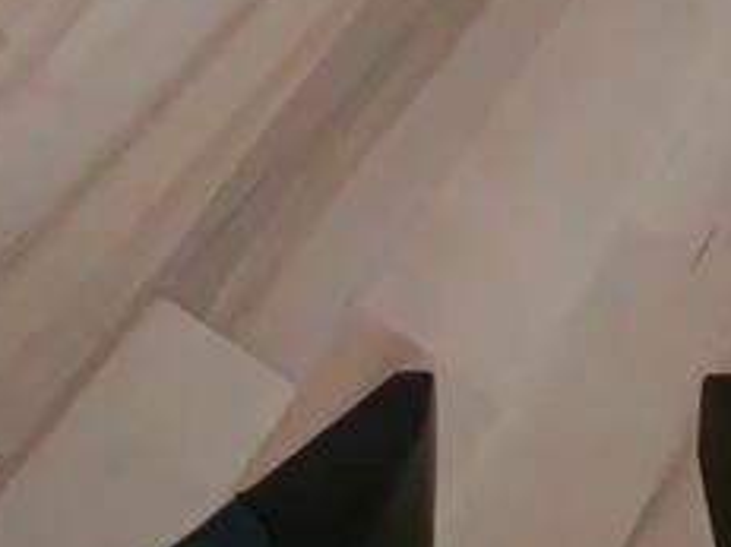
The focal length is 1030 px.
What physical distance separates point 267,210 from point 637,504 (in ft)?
0.41

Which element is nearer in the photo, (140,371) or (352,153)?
(140,371)

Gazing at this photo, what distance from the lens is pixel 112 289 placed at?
258 mm

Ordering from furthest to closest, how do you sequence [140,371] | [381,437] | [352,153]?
[352,153], [140,371], [381,437]

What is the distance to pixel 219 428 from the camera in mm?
255

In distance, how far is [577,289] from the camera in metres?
0.28

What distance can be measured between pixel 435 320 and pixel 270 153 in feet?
0.20

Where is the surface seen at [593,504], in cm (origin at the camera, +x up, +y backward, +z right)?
(-6.0, -26.4, 6.0)

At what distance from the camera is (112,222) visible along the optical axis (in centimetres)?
26.2

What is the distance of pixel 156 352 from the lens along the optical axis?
25.7 centimetres

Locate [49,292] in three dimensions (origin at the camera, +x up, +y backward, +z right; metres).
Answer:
(-0.004, -0.256, -0.075)

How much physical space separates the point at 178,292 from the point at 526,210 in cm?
9.5

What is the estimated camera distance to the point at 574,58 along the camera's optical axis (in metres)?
0.29

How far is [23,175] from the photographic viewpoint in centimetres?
26.2

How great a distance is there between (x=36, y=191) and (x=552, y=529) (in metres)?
0.15

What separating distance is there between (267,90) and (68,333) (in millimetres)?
80

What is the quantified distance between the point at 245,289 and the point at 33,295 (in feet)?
0.16

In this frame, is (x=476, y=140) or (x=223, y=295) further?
(x=476, y=140)

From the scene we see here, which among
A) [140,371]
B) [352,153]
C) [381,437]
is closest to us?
[381,437]

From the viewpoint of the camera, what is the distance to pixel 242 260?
0.869 ft

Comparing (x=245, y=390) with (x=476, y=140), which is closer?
(x=245, y=390)

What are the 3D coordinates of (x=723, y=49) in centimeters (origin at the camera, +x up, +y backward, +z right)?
(6.9, -30.2, 11.0)

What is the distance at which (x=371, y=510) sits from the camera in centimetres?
7.4
